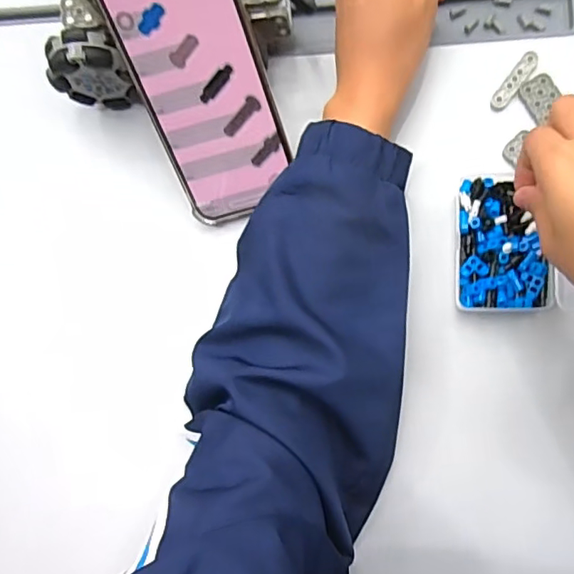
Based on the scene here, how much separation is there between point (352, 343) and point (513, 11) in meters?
0.29

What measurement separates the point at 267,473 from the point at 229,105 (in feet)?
0.76

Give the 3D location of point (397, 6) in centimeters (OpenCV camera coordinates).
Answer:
(7.3, -17.5, 34.1)

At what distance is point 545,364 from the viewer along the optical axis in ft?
1.12

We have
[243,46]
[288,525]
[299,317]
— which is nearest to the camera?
[288,525]

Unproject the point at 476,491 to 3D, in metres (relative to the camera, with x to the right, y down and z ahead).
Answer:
(0.133, 0.142, 0.340)

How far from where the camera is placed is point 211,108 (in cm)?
36.8

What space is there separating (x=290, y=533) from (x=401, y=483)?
0.12 m

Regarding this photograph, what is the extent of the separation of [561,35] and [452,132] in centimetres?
10.8

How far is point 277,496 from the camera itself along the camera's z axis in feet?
0.92

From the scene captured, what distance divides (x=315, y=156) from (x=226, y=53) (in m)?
0.08

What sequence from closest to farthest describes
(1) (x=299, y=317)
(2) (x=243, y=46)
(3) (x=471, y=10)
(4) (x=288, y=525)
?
(4) (x=288, y=525), (1) (x=299, y=317), (2) (x=243, y=46), (3) (x=471, y=10)

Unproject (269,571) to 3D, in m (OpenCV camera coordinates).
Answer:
(-0.006, 0.129, 0.234)

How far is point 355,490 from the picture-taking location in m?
0.33

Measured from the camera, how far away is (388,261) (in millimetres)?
330

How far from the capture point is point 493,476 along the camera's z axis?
0.34 metres

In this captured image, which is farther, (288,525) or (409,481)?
(409,481)

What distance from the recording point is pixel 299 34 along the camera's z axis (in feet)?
1.41

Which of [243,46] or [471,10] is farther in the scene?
[471,10]

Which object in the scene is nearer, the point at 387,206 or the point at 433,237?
the point at 387,206

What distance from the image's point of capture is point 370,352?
318 mm

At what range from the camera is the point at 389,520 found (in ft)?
1.13

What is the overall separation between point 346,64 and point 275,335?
19.0 cm
